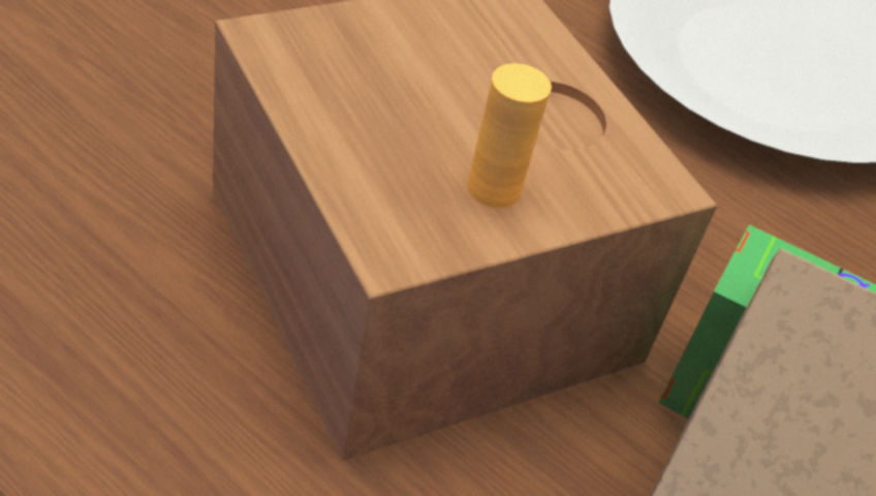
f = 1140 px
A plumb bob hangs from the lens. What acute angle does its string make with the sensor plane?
46 degrees
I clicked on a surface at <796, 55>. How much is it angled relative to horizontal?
0 degrees
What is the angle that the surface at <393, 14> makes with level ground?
0 degrees
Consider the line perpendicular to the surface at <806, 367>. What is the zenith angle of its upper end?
44 degrees
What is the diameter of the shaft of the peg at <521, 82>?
1.6 cm
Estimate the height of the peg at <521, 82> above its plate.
4.0 cm
